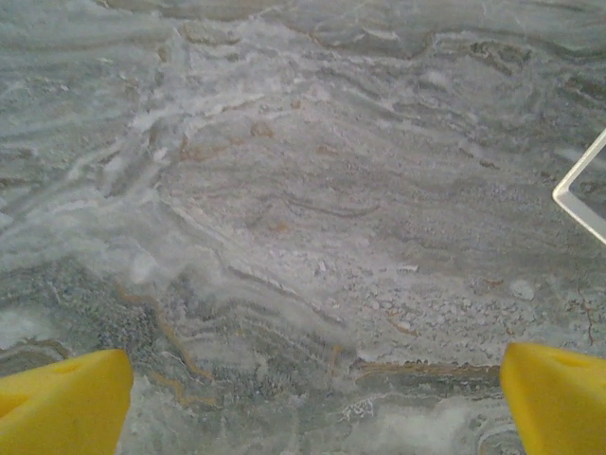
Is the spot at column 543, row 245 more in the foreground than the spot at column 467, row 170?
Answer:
Yes.
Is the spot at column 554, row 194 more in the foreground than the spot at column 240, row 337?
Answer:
No.
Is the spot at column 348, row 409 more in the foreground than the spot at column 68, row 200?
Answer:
Yes.
